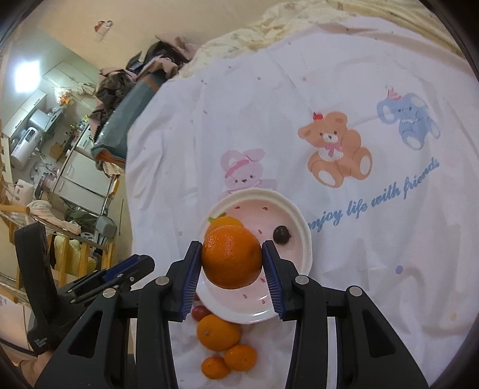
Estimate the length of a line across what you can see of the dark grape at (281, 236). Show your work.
Real size ≈ 2.7 cm
Endpoints: (276, 226), (285, 244)
Apparent size = sqrt((285 - 276)^2 + (244 - 226)^2) = 20 px
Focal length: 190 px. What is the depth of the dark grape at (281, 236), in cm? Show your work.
Distance from the camera = focal length * real size / apparent size = 190 * 2.7 / 20 = 25.6 cm
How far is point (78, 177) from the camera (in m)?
1.810
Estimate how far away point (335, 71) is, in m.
0.284
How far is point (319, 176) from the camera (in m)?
0.245
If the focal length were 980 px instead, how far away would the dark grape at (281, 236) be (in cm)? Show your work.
Distance from the camera = focal length * real size / apparent size = 980 * 2.7 / 20 = 132.3 cm
